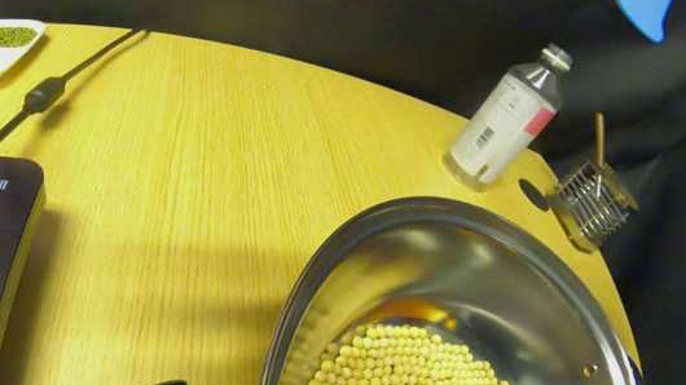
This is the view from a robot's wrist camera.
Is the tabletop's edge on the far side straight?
No, it's curved.
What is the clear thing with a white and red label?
It is a bottle.
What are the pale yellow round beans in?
They are in a shiny metal bowl.
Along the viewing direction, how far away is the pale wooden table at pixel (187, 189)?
~9.4 inches.
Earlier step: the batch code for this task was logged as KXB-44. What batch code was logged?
The logged batch code was KXB-44.
